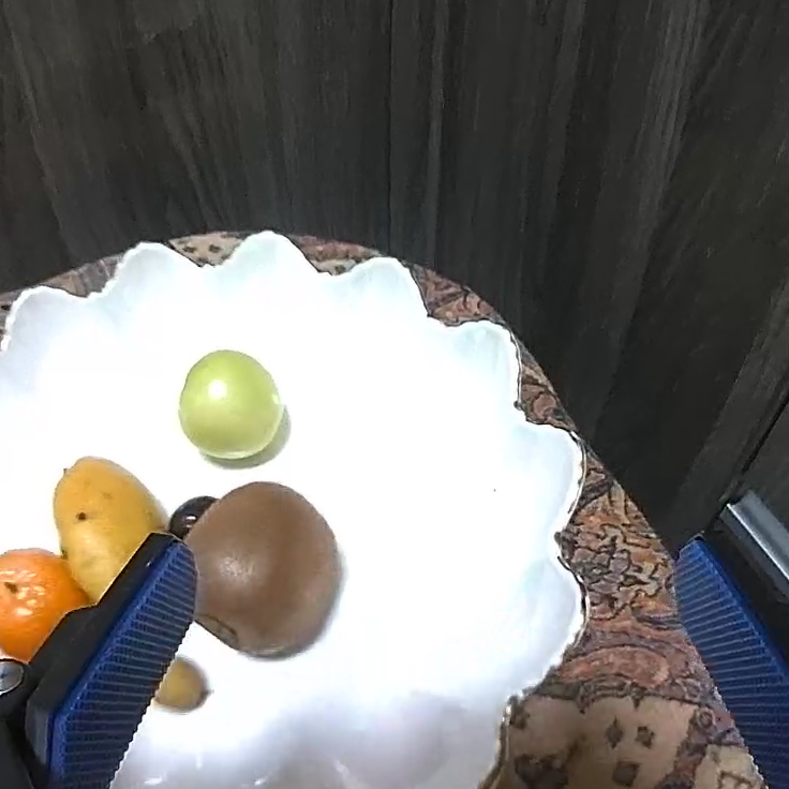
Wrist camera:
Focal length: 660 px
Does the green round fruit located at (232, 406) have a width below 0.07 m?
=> yes
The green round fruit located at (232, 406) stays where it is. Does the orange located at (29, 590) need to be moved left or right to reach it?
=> right
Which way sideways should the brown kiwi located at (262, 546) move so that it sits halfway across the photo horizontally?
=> right
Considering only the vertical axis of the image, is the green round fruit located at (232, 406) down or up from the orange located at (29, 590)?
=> up
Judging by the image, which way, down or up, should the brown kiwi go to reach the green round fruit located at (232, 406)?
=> up
